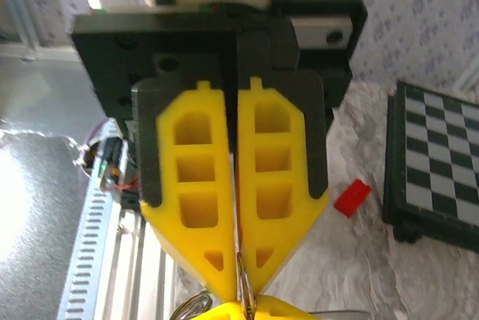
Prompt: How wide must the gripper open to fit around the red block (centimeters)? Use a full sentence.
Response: The width of the red block is 3.1 cm.

